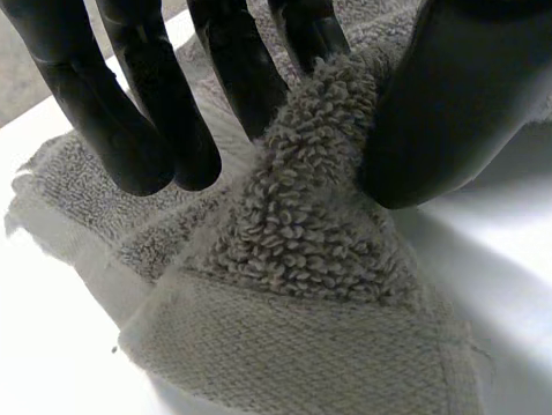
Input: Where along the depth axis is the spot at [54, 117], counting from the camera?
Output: About 51.1 centimeters.
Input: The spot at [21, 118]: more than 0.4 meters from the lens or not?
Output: Yes.
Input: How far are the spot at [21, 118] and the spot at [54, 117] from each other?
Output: About 8.4 centimeters.
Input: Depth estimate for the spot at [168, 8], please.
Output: About 61.1 centimeters.
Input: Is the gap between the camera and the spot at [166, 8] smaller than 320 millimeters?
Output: No.
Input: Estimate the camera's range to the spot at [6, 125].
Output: About 58.1 centimeters.
